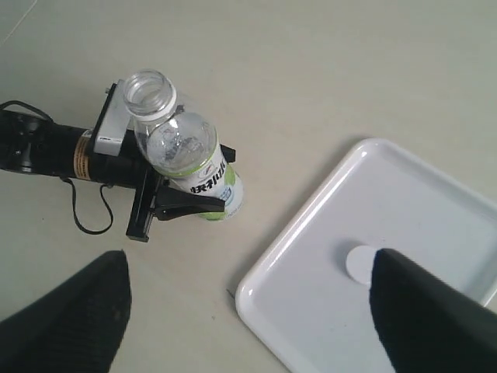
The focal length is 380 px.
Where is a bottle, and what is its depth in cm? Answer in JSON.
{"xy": [176, 140], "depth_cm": 29.3}
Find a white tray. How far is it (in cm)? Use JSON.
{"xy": [384, 198], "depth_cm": 43.6}
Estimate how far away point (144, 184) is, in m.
0.363
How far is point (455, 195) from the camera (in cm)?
41.4
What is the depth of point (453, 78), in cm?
46.7
